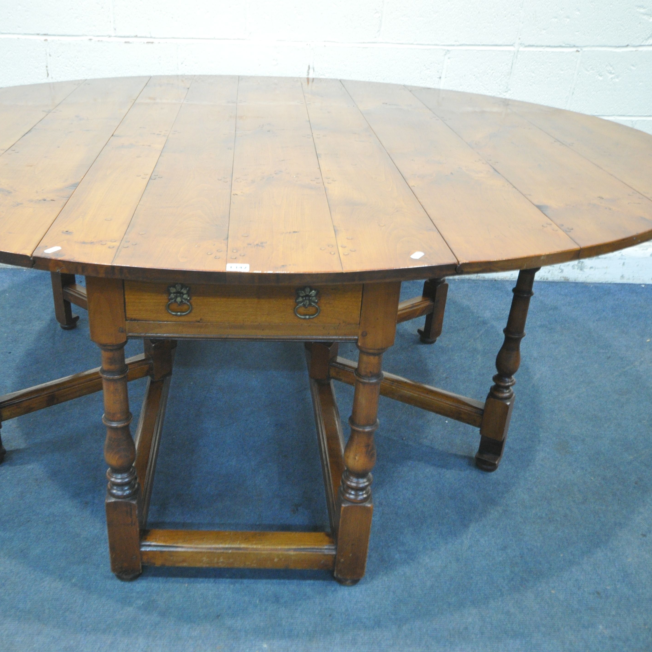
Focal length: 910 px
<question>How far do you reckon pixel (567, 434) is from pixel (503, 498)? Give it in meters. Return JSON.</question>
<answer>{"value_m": 0.44}</answer>
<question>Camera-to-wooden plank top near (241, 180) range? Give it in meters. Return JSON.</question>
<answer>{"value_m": 2.11}</answer>
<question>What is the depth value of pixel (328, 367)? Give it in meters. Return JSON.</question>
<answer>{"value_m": 2.93}</answer>
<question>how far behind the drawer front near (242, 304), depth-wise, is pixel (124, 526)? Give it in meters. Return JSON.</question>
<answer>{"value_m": 0.33}</answer>
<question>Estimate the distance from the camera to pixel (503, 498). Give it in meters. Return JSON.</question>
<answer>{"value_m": 2.62}</answer>
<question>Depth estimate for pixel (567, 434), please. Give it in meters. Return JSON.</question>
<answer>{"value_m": 2.91}</answer>
